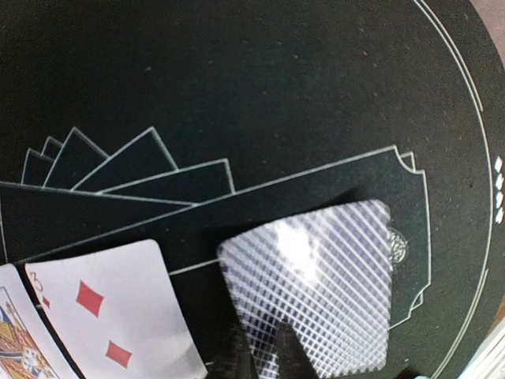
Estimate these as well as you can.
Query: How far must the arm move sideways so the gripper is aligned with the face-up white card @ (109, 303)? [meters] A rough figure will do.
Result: Estimate: 0.05m left.
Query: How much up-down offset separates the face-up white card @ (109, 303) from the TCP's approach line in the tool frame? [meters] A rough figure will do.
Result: 0.02m up in the wrist view.
